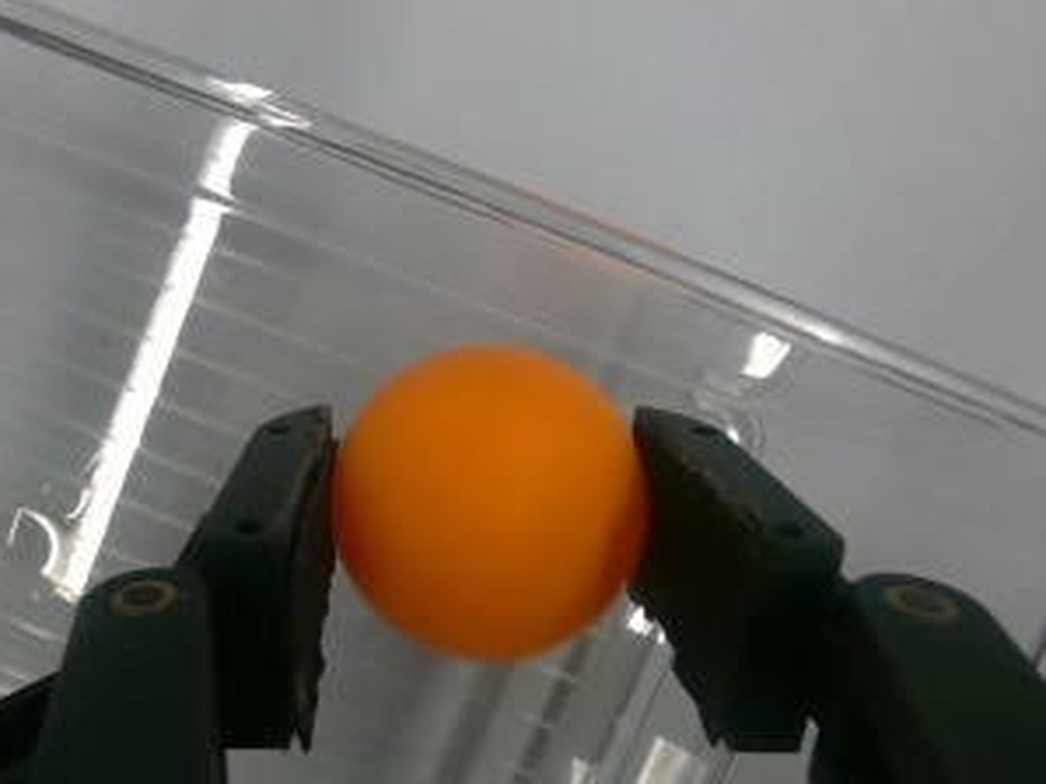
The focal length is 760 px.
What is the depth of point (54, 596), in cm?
16.0
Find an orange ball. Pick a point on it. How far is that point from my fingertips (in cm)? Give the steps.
Where the fingertips would meet: at (481, 470), depth: about 11.4 cm
Orange ball: at (491, 498), depth: about 7.6 cm
Ahead = object depth - fingertip depth = 7.6 - 11.4 = -3.8 cm
Right of the fingertips: about -0.2 cm
Down from the fingertips: about 0.0 cm
Straight-line distance = sqrt(ahead^2 + right^2 + down^2) = sqrt((-3.8)^2 + (-0.2)^2 + 0.0^2) = 3.8 cm
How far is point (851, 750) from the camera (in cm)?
6.2
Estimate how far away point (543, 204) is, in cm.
14.6
